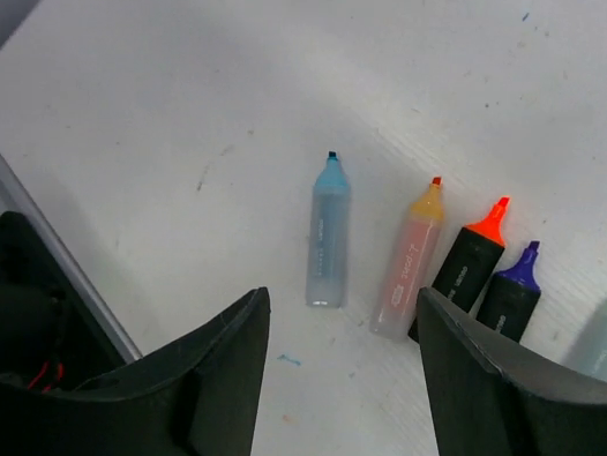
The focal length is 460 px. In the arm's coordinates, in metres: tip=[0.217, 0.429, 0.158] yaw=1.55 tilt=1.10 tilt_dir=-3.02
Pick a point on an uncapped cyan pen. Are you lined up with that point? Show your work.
Uncapped cyan pen: pixel (329, 232)
Going straight down, the gripper lands at: (403, 300)
Offset right in the image ≈ -0.048 m
Offset up in the image ≈ 0.045 m
Image right, in the arm's axes = (cos(yaw), sin(yaw)) = (cos(1.55), sin(1.55)) = (0.021, 1.000)
Image up, in the arm's axes = (-sin(yaw), cos(yaw)) = (-1.000, 0.021)
Move = offset right · image right + offset up · image up = -0.048 · (0.021, 1.000) + 0.045 · (-1.000, 0.021) = (-0.046, -0.047) m
New position = tip + move = (0.217, 0.429) + (-0.046, -0.047) = (0.171, 0.382) m
Length of the move = √((-0.046)² + (-0.047)²) = 0.066 m
Lined up (within 0.02 m)? 0.066 ≥ 0.02, so no
